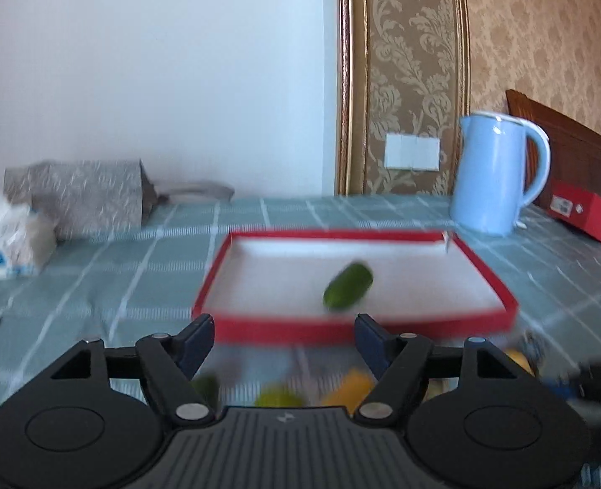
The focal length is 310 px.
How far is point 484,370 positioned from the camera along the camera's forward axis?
0.081 meters

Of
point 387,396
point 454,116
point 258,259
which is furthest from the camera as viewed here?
point 454,116

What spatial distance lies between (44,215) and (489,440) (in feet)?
1.801

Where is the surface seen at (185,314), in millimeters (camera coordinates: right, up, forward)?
(-114, -70, 293)

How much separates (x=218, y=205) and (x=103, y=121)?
16.35 inches

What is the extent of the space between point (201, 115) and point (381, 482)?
0.794 metres

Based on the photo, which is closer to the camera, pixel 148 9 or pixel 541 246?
pixel 541 246

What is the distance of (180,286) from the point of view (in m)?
0.338

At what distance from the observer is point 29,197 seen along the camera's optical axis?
37.1 centimetres

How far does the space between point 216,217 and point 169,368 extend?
488 millimetres

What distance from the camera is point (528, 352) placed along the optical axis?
0.210 metres

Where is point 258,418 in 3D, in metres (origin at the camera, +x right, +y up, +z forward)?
(-0.008, -0.036, 0.057)

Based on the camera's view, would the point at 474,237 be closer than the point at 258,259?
No

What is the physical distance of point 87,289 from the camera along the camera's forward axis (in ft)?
1.020

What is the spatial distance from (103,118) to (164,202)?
31.9cm

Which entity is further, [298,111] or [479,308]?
[298,111]

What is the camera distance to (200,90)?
0.675 m

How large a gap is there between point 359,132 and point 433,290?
48.6 centimetres

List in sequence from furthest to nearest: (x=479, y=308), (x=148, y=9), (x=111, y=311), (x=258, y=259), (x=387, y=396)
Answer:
(x=148, y=9) > (x=258, y=259) > (x=479, y=308) > (x=111, y=311) > (x=387, y=396)

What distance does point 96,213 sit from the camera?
1.436 feet

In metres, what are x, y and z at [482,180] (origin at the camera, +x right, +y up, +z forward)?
(0.348, 0.122, 0.518)

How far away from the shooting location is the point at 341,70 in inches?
25.14

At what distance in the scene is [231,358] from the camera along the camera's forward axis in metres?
0.244
